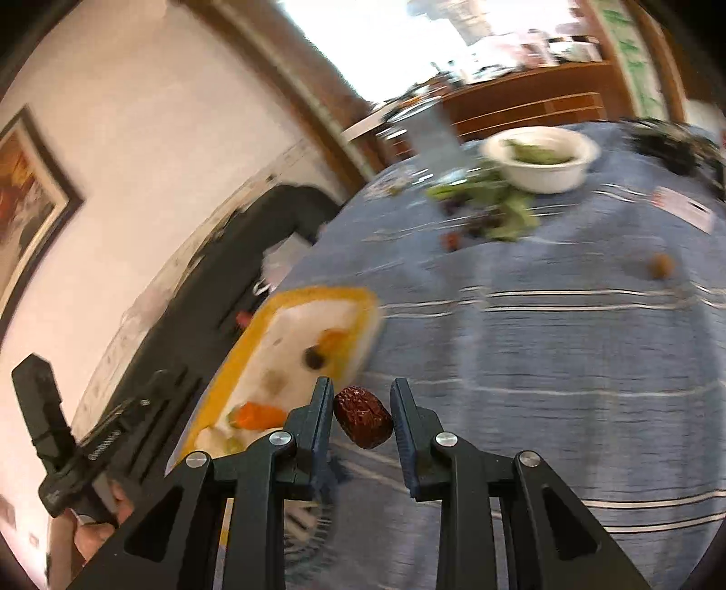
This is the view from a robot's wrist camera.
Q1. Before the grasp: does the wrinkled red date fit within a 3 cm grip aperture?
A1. yes

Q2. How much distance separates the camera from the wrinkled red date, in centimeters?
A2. Roughly 10.2 cm.

